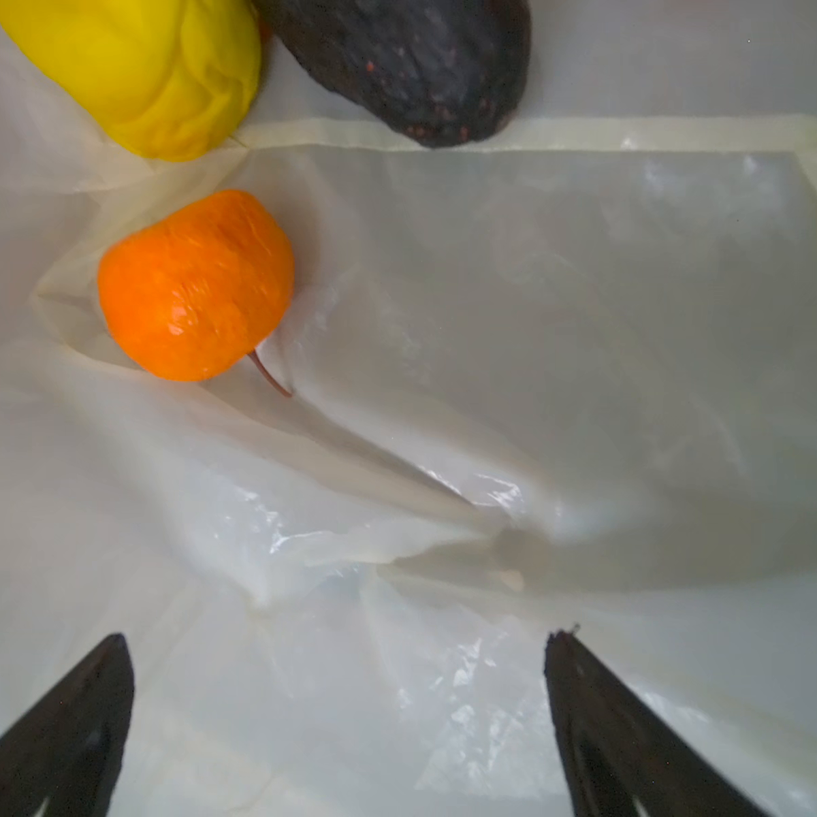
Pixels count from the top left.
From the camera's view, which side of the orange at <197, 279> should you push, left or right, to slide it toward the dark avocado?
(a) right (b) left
b
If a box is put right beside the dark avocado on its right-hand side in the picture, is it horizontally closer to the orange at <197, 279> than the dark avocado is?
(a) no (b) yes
a
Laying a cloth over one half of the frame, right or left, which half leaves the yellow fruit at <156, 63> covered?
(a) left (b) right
a
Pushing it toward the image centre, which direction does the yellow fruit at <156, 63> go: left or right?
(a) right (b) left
a
